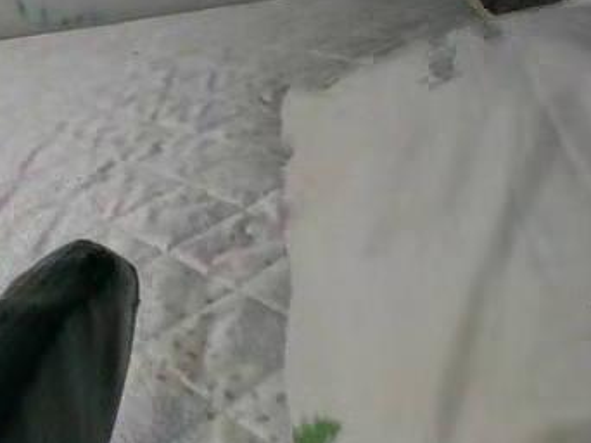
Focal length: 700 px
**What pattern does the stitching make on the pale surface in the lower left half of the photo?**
A diamond pattern

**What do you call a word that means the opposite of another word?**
An antonym

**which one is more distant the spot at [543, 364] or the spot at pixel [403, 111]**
The spot at pixel [403, 111].

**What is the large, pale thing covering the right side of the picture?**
A piece of white cloth

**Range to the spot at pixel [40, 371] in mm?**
70 mm.

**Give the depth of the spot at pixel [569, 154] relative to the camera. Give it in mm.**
342 mm.

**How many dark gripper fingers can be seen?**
One dark gripper finger is in view.

